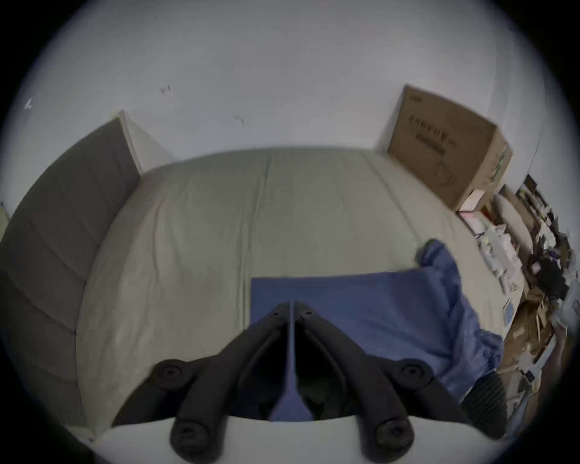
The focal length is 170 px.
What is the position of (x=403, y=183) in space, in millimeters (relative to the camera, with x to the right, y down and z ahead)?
(502, -218, 635)

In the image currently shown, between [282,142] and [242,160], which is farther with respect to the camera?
[282,142]

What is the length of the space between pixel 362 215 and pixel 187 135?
33.05 inches

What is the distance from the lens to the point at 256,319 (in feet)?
0.92

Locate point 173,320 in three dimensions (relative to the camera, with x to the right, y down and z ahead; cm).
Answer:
(-23.0, 17.3, 25.9)

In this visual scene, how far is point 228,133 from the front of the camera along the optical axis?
71.2 centimetres

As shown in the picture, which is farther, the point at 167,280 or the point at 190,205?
the point at 190,205

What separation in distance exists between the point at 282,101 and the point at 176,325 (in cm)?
90.6

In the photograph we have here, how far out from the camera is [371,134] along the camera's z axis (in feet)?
2.86

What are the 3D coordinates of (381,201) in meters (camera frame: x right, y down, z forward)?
(0.313, -0.109, 0.528)

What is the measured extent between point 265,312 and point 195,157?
30.82 inches

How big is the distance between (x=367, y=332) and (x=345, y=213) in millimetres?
319

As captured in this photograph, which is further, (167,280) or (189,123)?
(189,123)

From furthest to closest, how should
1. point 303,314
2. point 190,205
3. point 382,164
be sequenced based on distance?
point 382,164
point 190,205
point 303,314

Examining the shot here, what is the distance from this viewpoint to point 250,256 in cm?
36.8

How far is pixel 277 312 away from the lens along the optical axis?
0.10 meters

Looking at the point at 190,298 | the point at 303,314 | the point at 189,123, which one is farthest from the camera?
the point at 189,123

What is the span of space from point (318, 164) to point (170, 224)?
0.58 m

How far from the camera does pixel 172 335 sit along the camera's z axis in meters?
0.24

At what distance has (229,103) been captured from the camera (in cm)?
59.9

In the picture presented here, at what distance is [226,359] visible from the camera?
0.05m

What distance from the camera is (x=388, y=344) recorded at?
0.25 metres
